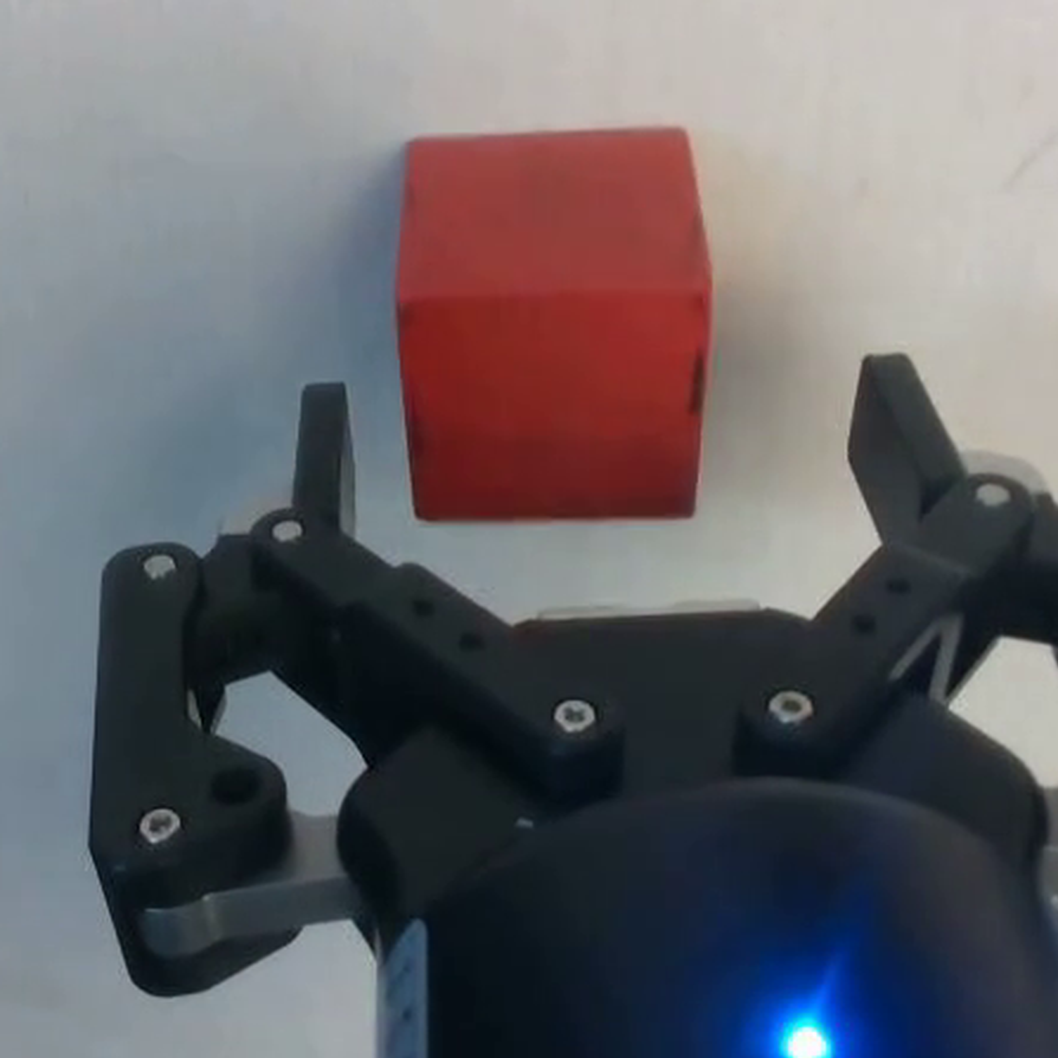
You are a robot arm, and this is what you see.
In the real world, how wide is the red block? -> roughly 0.050 metres
